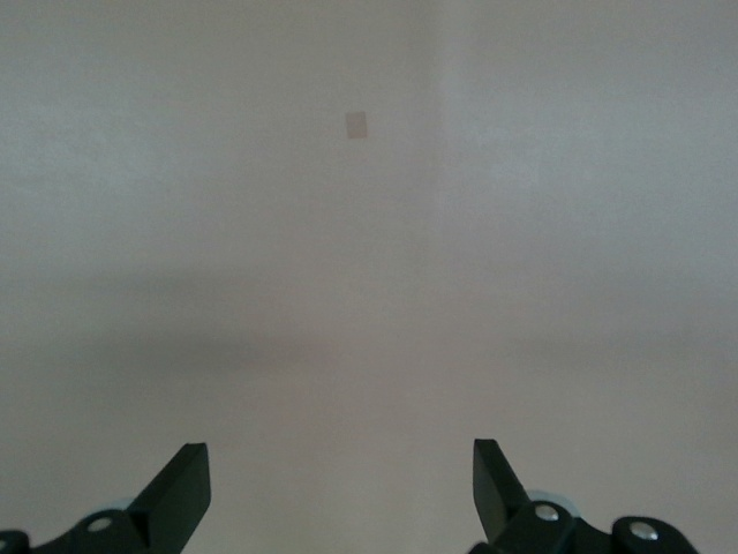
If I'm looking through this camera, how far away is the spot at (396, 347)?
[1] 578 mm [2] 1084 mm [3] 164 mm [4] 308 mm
[1] 578 mm
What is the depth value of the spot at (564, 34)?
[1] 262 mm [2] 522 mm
[2] 522 mm
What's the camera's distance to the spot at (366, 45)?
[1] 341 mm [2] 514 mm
[2] 514 mm
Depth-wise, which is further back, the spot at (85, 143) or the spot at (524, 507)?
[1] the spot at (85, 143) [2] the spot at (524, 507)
[1] the spot at (85, 143)
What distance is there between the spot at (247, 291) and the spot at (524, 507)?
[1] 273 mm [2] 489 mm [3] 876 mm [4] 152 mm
[2] 489 mm
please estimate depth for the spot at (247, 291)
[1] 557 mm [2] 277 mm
[1] 557 mm
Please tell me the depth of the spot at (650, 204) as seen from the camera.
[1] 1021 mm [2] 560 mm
[2] 560 mm
